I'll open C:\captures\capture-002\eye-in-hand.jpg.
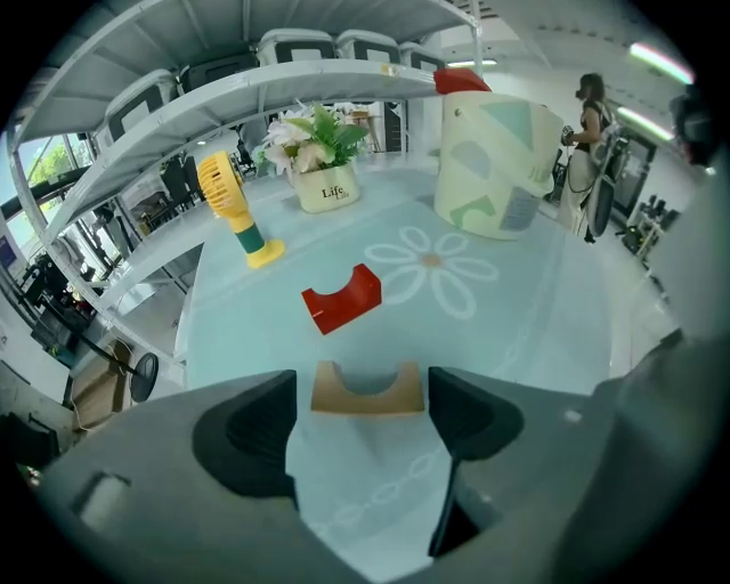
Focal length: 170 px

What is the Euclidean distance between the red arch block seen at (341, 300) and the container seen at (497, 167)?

238 mm

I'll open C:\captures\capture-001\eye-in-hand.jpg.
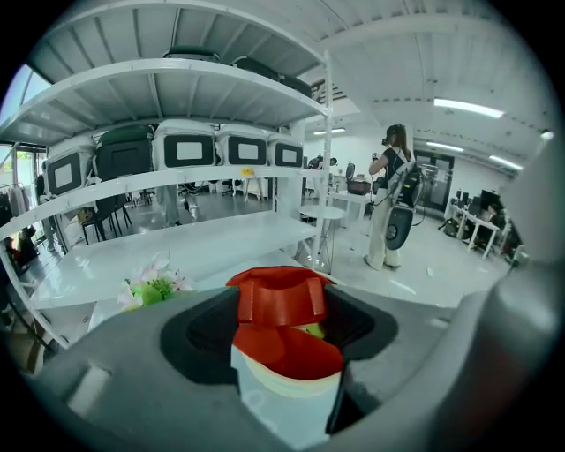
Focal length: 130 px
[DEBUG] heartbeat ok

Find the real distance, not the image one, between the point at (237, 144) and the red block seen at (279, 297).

726 mm

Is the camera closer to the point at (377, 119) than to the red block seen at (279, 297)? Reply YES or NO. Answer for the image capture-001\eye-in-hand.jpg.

NO

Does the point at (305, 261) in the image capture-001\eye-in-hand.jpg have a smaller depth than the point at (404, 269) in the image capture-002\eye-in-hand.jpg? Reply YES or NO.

NO

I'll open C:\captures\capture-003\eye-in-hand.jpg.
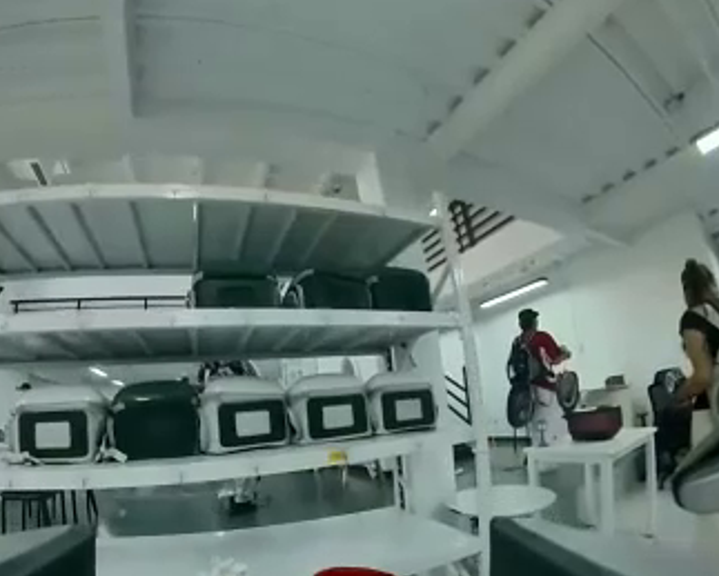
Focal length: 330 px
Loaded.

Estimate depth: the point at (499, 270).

4585 mm

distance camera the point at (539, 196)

3163 mm

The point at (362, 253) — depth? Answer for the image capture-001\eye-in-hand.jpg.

1736 mm

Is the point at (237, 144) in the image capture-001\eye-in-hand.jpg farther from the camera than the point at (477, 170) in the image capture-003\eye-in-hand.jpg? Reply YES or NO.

NO

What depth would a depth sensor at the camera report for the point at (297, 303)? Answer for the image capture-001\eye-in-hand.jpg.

87 mm

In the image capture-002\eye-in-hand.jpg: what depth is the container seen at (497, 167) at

149 mm

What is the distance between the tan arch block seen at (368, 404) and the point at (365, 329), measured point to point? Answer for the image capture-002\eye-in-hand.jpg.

70 mm

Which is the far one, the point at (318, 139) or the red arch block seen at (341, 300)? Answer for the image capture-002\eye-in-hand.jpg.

The point at (318, 139)

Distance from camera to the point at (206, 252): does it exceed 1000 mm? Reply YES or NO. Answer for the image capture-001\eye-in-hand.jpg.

NO

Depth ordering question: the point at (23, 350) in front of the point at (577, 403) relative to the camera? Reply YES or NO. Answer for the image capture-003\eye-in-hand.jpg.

YES

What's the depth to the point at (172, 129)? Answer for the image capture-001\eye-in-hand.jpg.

404 mm

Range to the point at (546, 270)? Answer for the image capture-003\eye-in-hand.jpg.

4879 mm

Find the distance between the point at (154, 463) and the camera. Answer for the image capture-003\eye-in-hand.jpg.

698 mm

